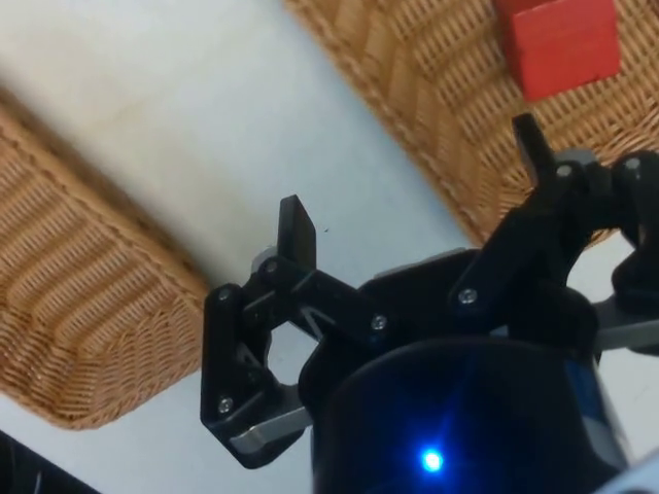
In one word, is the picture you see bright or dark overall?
Bright

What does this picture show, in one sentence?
It shows my open black gripper above a whitish surface with two wicker baskets, one of which holds a red block.

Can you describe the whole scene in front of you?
My black two-fingered gripper, with a glowing blue light on it, is held over a pale surface. There is a woven basket on the left and another at the upper right, and the one at the upper right has a red block in it.

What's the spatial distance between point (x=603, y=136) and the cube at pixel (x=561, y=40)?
10.4 centimetres.

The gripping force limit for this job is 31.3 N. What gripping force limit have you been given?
31.3 N

